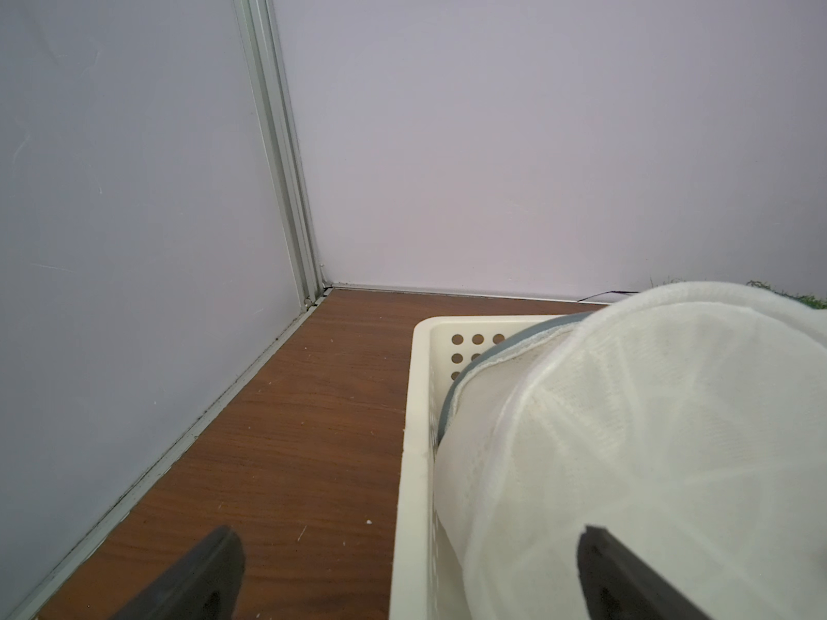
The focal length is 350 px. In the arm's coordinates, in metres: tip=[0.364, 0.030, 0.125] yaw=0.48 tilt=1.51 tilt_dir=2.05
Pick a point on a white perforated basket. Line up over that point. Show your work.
White perforated basket: at (426, 584)
Going straight down, the gripper lands at: (408, 584)
Gap right in the picture ~ 0.006 m
Gap up in the picture ~ 0.000 m
Picture right, in the arm's axes = (cos(yaw), sin(yaw)) = (cos(0.48), sin(0.48)) = (0.887, 0.462)
Picture up, in the arm's axes = (-sin(yaw), cos(yaw)) = (-0.462, 0.887)
Move = gap right * picture right + gap up * picture up = 0.006 * (0.887, 0.462) + 0.000 * (-0.462, 0.887) = (0.005, 0.003) m
New position = tip + move = (0.364, 0.030) + (0.005, 0.003) = (0.369, 0.033) m
Distance to move = sqrt(0.005**2 + 0.003**2) = 0.006 m
Lined up to begin with (within 0.02 m)? 0.006 < 0.02, so yes
